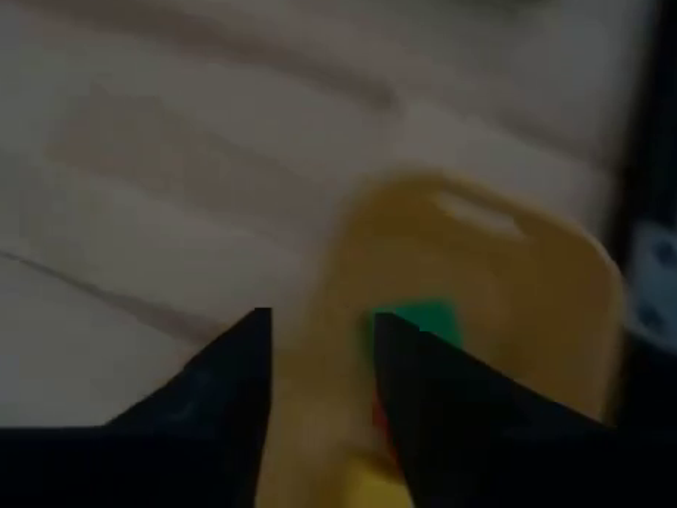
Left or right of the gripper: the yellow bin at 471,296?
Going by the photo, right.

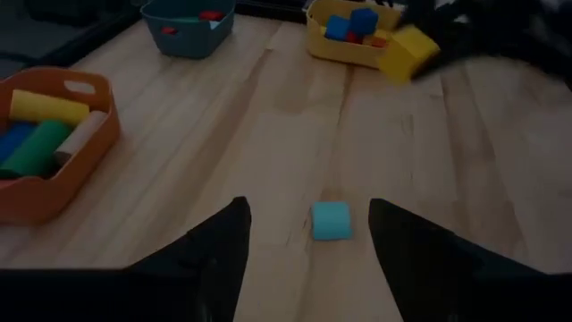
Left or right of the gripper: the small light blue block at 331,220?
Going by the photo, right.

